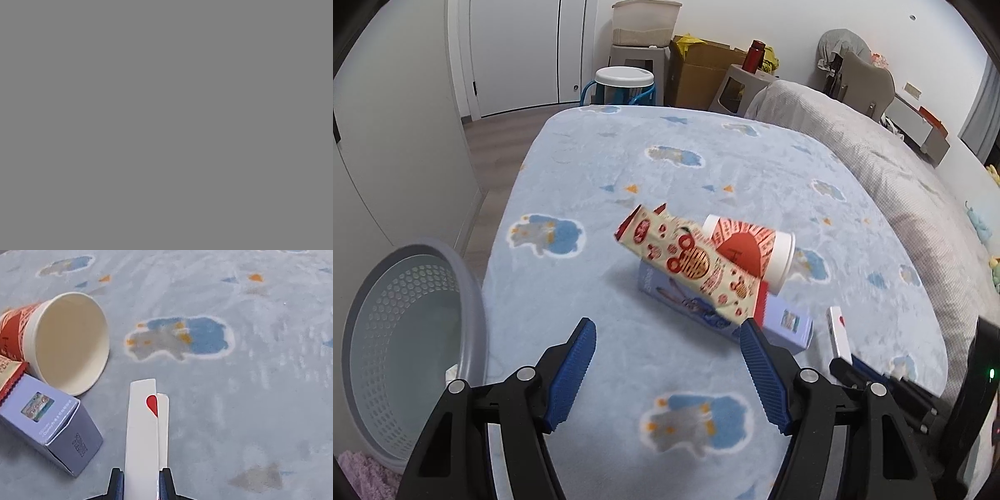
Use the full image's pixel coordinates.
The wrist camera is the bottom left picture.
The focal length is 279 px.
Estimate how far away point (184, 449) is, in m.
0.163
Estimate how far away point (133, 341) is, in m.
0.226
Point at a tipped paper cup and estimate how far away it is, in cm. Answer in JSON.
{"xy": [59, 344], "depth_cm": 17.5}
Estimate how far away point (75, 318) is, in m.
0.179
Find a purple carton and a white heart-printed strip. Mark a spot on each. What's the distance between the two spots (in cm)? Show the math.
Purple carton: pixel (55, 430), depth ~ 13.5 cm
White heart-printed strip: pixel (143, 439), depth ~ 12.9 cm
Offset across the image ~ 4.4 cm
Depth offset = 13.5 - 12.9 = 0.6 cm
Distance = sqrt(offset across the image**2 + depth offset**2) = sqrt(4.4**2 + 0.6**2) = 4.4 cm
